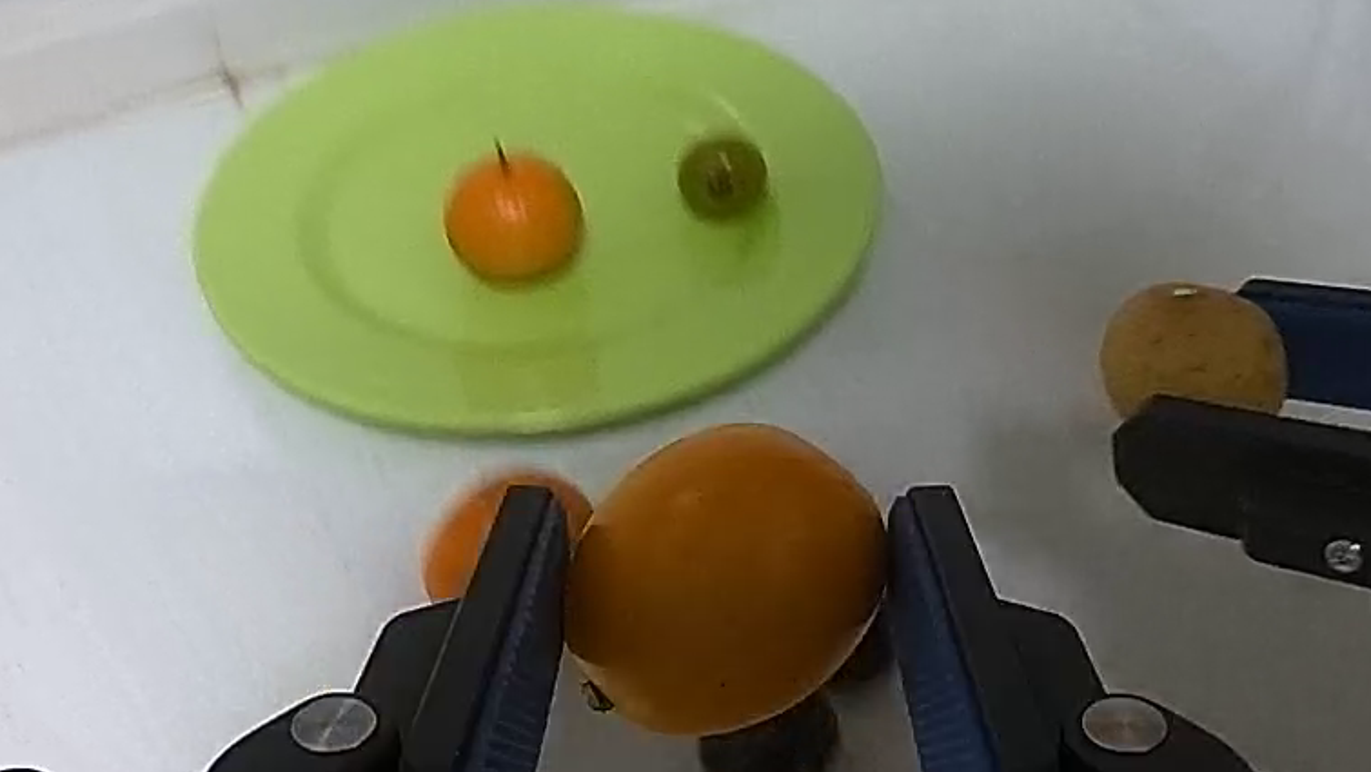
To line the orange at (723, 576) up vertically with the brown fruit at (1177, 340) in the picture, must the orange at (723, 576) slide to the left?
no
Scanning the photo from right to left, which object comes up first: the brown fruit at (1177, 340) or the orange at (723, 576)?
the brown fruit
Would the horizontal pixel coordinate of the centre be larger than that of the lime green plate at (331, 273)?
yes
